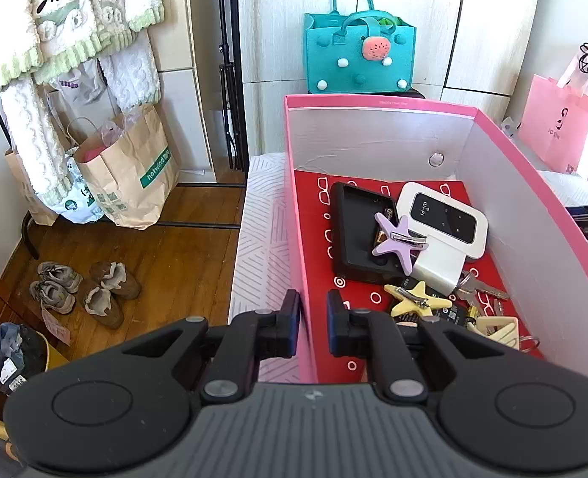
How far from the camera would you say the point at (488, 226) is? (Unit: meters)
0.282 meters.
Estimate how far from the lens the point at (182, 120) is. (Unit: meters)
1.109 meters.
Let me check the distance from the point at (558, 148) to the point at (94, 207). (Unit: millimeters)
1535 millimeters.
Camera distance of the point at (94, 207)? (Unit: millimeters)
938 millimeters.
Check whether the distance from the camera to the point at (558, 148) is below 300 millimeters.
No.
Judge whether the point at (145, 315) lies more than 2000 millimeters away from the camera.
No.
